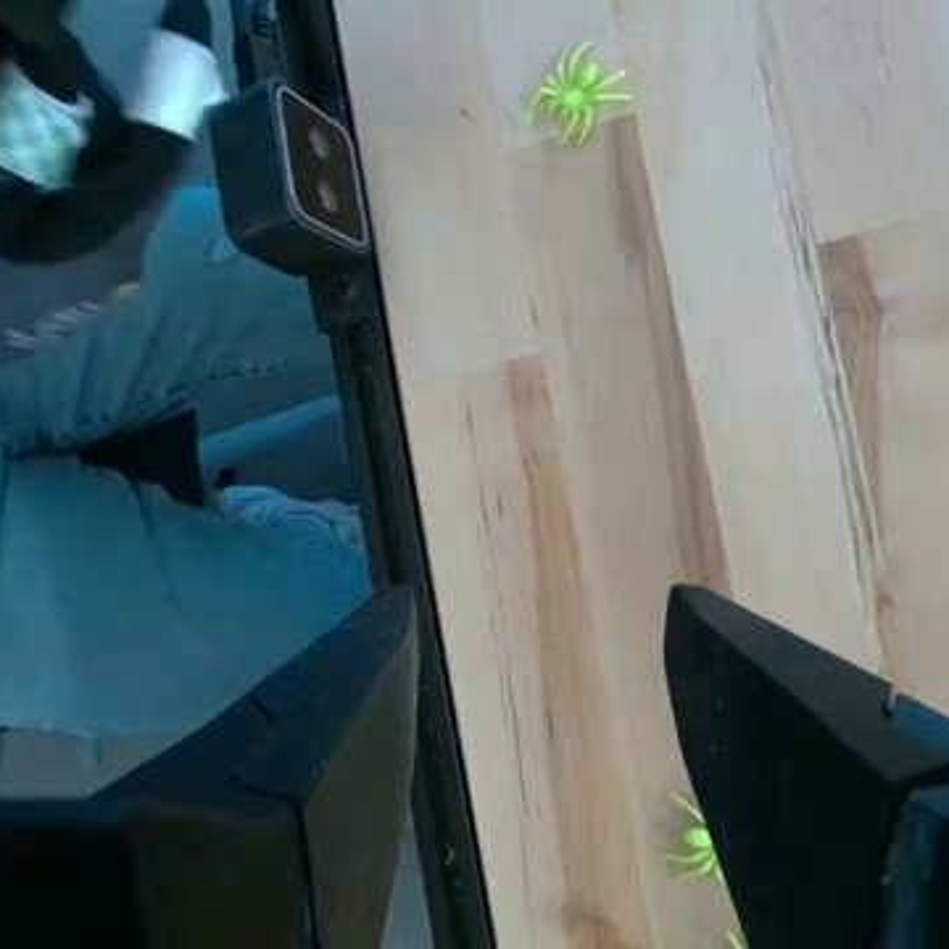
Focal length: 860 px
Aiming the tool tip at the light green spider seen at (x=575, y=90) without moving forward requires 23 millimeters right and 74 millimeters up.
